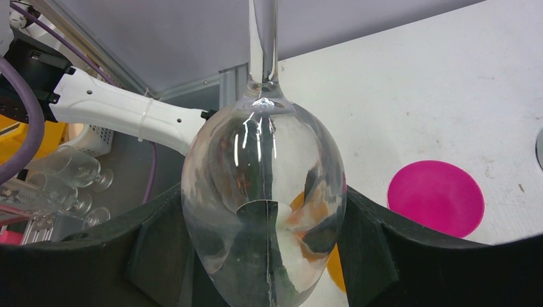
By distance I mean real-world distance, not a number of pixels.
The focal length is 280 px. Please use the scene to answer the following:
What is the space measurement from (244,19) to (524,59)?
0.522m

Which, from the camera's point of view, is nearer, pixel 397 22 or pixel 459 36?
pixel 459 36

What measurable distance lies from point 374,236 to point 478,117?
0.490 meters

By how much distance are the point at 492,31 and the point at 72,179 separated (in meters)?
0.889

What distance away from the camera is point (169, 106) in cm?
40.1

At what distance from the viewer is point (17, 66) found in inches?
12.92

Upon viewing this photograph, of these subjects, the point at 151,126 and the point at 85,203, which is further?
the point at 85,203

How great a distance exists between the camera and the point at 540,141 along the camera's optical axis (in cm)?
40.4

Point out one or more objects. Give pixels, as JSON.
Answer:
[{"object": "clear wine glass", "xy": [264, 211]}]

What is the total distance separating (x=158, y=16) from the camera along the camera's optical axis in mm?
565

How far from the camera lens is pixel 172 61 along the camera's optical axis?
2.169ft

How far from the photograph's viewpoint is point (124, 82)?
66.6cm

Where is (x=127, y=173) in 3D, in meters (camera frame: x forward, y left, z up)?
(0.640, 0.330, -0.046)

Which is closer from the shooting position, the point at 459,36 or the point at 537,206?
the point at 537,206

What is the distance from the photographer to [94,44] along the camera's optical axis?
0.582 metres

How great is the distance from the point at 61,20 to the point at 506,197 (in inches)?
31.70

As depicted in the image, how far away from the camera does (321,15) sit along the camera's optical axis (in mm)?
585

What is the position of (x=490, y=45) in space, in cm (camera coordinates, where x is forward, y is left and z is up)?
(51.0, -41.1, 20.0)
